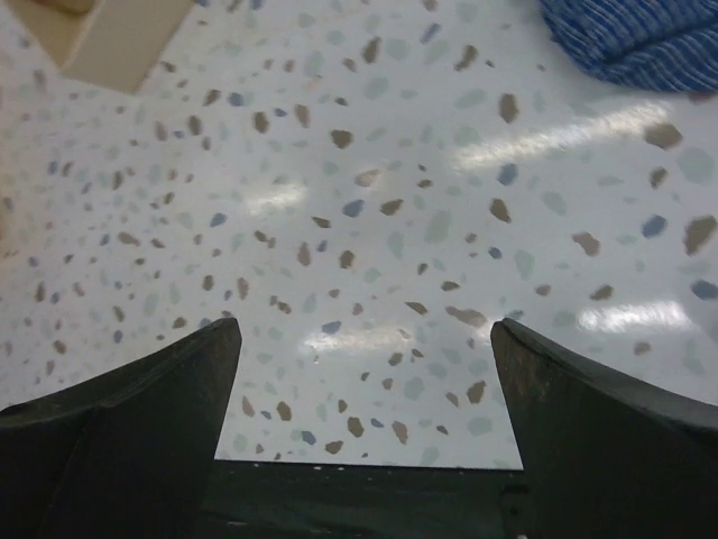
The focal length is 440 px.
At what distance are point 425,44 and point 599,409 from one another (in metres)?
0.311

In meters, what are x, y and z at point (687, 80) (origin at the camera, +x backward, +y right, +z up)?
(-0.258, 0.189, 0.116)

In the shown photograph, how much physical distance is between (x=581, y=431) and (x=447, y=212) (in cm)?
25.8

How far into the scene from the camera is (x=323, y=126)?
1.180 feet

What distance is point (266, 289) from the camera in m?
0.398

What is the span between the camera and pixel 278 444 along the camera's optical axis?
415mm

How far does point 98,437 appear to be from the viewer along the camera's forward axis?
2.90 inches

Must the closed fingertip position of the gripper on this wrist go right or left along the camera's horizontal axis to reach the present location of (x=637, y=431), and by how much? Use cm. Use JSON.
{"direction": "right", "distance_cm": 4.5}

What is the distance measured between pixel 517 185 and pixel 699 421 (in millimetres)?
270

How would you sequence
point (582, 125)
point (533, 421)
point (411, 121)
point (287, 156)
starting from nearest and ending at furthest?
point (533, 421) → point (582, 125) → point (411, 121) → point (287, 156)

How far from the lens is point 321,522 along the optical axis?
404 mm

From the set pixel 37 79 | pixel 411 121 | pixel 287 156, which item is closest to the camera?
pixel 411 121

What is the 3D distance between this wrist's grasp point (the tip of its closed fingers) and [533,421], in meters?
0.060

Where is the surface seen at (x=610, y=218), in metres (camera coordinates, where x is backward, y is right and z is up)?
(-0.296, 0.164, 0.039)

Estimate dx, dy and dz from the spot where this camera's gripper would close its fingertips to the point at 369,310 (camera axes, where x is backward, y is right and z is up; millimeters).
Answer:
(-216, 3, -10)

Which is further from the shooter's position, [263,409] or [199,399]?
[263,409]

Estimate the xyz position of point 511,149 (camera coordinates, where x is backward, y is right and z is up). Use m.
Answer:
(-0.313, 0.102, 0.090)

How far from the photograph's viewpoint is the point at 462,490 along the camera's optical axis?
13.94 inches

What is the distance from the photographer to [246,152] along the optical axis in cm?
38.8

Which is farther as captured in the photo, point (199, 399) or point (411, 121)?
point (411, 121)

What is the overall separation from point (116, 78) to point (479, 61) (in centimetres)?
31.9

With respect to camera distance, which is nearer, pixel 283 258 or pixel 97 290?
pixel 283 258

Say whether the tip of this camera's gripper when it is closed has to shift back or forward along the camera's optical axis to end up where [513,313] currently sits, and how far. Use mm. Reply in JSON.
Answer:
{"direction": "forward", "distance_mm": 177}

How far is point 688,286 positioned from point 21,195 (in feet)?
2.127

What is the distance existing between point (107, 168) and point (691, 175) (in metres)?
0.505

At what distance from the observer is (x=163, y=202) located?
0.427 meters

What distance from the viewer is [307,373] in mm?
394
